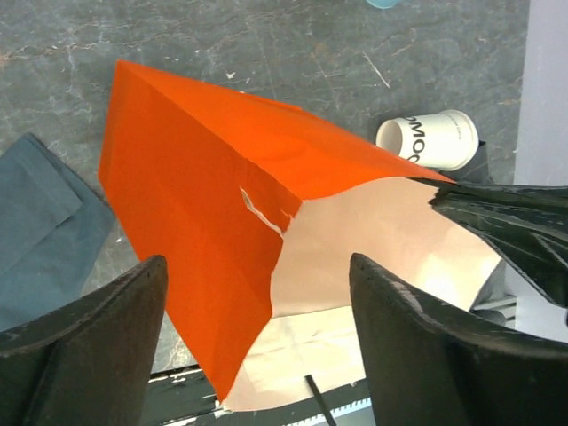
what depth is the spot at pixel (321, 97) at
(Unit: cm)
~51.9 cm.
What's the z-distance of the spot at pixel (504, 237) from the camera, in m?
~0.171 m.
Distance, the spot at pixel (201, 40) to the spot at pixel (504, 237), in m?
~0.379 m.
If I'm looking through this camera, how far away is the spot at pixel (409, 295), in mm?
~103 mm.
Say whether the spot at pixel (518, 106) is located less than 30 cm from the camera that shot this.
No.
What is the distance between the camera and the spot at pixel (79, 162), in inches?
~14.8 in.
